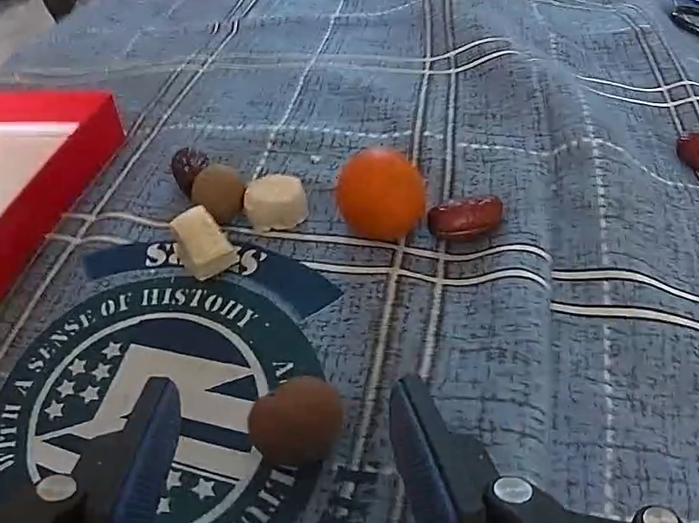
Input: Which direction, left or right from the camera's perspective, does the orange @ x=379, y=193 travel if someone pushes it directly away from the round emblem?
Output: right
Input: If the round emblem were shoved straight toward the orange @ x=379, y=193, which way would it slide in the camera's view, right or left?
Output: right
